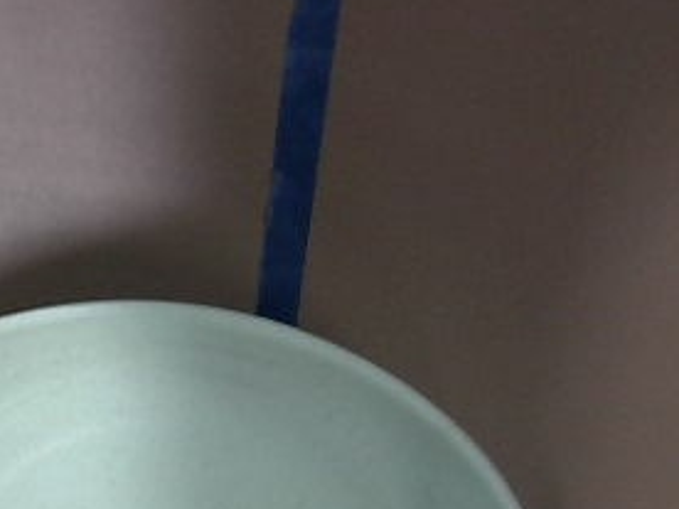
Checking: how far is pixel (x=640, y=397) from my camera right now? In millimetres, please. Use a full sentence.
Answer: Pixel (x=640, y=397) sits 282 millimeters from the camera.
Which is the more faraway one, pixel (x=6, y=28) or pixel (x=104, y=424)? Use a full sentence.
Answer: Out of pixel (x=6, y=28) and pixel (x=104, y=424), the one further from the camera is pixel (x=104, y=424).
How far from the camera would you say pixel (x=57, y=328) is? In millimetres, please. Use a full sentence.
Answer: Measured from the camera, pixel (x=57, y=328) is 249 millimeters away.
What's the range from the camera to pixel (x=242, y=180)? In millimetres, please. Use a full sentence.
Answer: Measured from the camera, pixel (x=242, y=180) is 256 millimeters away.
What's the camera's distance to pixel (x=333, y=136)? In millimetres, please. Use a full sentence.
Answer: Pixel (x=333, y=136) appears at a camera distance of 253 millimeters.
